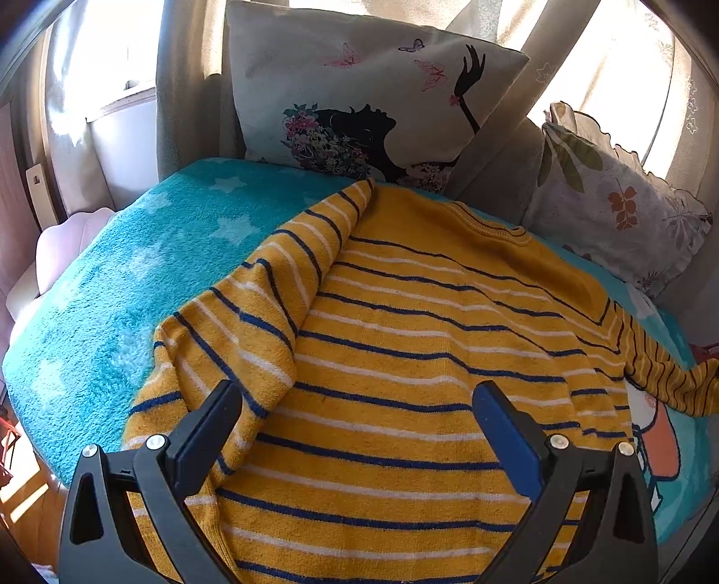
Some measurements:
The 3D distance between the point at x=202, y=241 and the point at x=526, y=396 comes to 337 mm.
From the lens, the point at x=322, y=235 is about 231 mm away.
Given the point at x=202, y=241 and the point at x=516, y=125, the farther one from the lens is the point at x=516, y=125.
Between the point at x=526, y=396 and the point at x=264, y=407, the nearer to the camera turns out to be the point at x=264, y=407.
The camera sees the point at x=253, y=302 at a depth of 166 mm.
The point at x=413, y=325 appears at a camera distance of 217 mm.
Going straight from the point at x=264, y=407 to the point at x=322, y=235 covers 153 mm.
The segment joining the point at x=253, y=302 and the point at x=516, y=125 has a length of 432 mm.
